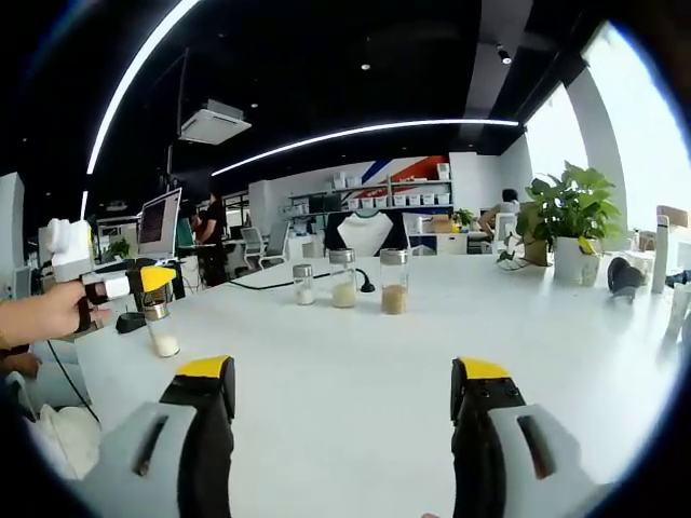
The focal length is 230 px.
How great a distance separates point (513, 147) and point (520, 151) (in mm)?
346

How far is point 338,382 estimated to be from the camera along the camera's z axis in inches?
9.10

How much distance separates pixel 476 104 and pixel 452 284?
3491mm

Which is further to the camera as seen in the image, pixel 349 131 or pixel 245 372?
pixel 349 131

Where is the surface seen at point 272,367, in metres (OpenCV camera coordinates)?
(-0.092, 0.144, 0.265)

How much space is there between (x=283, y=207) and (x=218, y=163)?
83.25 inches

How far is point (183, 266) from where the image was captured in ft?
5.468

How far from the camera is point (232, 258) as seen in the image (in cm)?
368.1

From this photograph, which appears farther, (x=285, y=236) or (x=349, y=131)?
(x=349, y=131)

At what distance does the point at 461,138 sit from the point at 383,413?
5107 mm

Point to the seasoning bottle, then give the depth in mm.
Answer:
(162, 329), 251 mm

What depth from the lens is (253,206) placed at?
5.467 meters

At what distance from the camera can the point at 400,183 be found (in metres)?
4.820

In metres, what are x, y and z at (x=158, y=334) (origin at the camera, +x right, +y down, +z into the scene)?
(-0.279, 0.115, 0.246)

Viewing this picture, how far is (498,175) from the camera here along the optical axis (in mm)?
3995

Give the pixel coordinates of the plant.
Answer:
[572, 221]

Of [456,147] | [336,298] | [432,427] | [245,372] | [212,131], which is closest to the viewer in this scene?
[432,427]

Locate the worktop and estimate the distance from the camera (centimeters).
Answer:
[356, 345], 31.5 centimeters

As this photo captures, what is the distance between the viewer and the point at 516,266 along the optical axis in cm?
67.1

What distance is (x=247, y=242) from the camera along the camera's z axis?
3.664 metres
